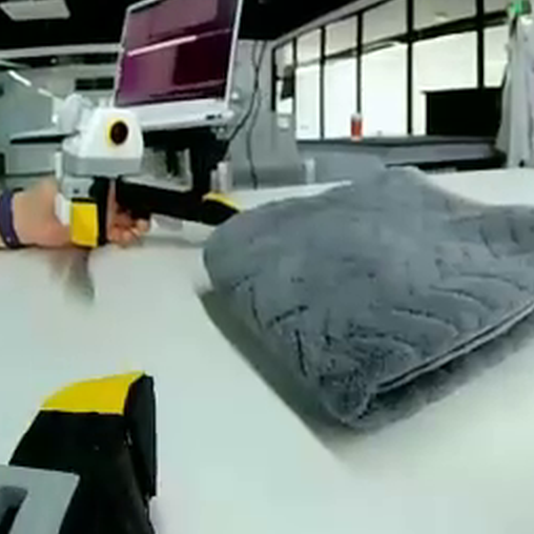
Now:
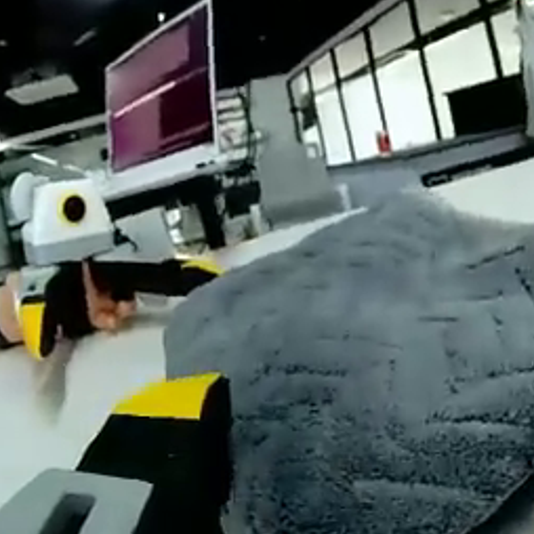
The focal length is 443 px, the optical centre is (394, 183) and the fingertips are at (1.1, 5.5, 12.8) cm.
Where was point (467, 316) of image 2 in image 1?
[448, 247]
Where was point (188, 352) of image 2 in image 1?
[231, 262]
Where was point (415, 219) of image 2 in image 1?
[417, 190]
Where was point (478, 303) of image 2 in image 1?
[454, 242]
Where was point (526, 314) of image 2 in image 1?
[482, 253]
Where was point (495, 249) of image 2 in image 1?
[467, 214]
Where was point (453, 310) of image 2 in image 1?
[439, 243]
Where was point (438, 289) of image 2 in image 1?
[429, 232]
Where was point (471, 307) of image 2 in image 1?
[450, 244]
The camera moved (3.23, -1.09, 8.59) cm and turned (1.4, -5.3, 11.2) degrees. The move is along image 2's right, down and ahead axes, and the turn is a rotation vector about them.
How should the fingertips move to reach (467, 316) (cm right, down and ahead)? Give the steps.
Match in image 1: (448, 247)
Lens distortion: small
Without the rotation = (448, 247) rotated by (-1.4, 5.3, -11.2) degrees = (503, 243)
Disparity in y = 243 - 316 = -73 px
Pixels from centre = 243 - 183 = 60 px
Depth = (focal length · move down - pixels from centre · move ahead) / disparity = (443 · (-1.09) - 60 · 8.59) / (-73) = (-482.87 - 515.4) / (-73) = -998.27 / (-73) = 13.7 cm
Right of the camera ≈ 2.4 cm
Down from the camera ≈ 4.3 cm
Offset = (right, down, depth) - fingertips = (2.4, 4.3, 13.7) - (1.1, 5.5, 12.8) = (1.3, -1.2, 0.9) cm
Is that point where the fingertips would close? maybe
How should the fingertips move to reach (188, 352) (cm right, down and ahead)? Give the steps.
Match in image 1: (231, 262)
Lens distortion: too large to triangulate
Estimated depth ≈ 16.2 cm
Right of the camera ≈ -8.7 cm
Down from the camera ≈ 7.1 cm
Offset = (right, down, depth) - fingertips = (-8.7, 7.1, 16.2) - (1.1, 5.5, 12.8) = (-9.8, 1.6, 3.4) cm
Is that point where the fingertips would close? no
